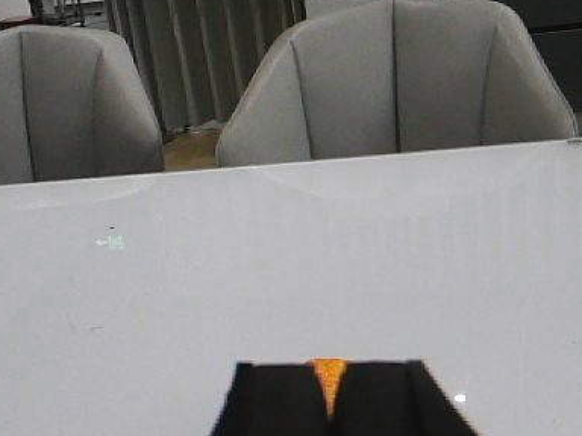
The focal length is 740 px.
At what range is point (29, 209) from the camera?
34.46 inches

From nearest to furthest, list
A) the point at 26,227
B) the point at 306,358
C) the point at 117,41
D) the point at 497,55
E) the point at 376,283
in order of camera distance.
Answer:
the point at 306,358 → the point at 376,283 → the point at 26,227 → the point at 497,55 → the point at 117,41

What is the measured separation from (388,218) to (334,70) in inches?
16.41

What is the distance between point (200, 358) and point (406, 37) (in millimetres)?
691

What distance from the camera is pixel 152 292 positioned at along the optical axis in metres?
0.628

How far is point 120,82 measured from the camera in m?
1.191

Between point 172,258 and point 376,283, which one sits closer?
point 376,283

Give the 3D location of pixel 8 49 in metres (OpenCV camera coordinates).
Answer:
(-0.471, -0.282, 1.273)

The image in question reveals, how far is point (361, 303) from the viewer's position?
22.26 inches

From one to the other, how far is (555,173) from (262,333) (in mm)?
408

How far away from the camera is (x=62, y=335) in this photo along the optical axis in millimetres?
579

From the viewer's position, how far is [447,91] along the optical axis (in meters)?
1.032

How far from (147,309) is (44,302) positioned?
100 millimetres

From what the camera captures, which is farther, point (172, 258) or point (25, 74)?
point (25, 74)

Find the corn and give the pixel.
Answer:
(326, 382)

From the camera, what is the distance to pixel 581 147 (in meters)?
0.854

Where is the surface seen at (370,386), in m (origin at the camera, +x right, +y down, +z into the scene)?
(0.012, 0.025, 0.110)

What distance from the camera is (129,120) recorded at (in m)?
1.160
